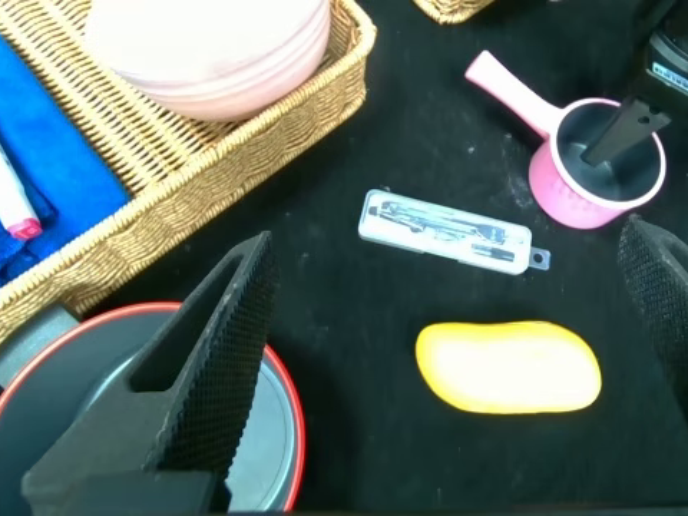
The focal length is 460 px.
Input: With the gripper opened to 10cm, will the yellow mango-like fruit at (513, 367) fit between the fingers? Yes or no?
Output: Yes
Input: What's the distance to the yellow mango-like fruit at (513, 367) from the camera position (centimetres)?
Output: 28.0cm
